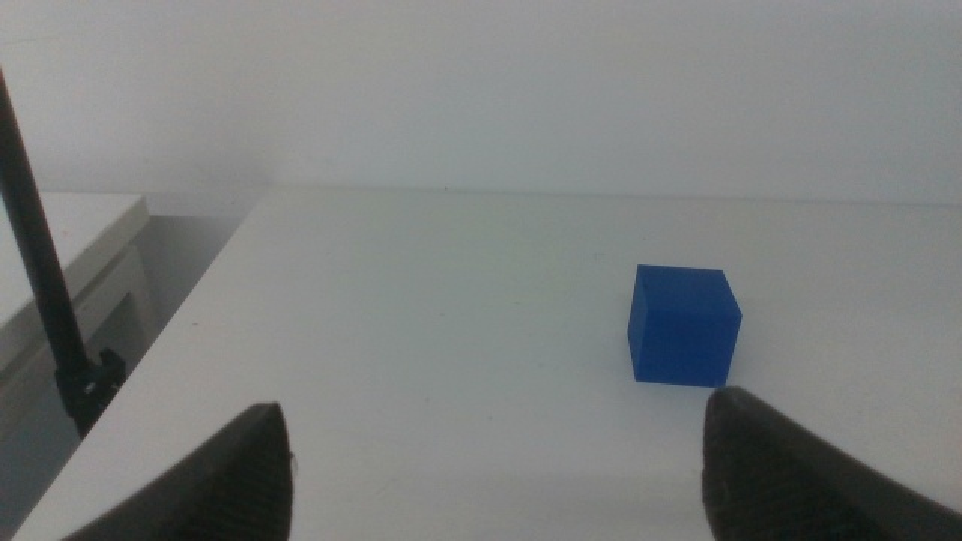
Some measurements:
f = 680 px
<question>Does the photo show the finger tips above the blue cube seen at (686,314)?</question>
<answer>no</answer>
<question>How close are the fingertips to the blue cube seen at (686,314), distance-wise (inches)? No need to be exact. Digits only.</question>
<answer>10</answer>
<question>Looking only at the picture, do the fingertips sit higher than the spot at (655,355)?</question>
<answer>no</answer>
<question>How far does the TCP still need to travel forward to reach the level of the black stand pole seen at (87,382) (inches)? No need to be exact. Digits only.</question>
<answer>10</answer>
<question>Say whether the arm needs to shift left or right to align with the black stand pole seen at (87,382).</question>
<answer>left</answer>
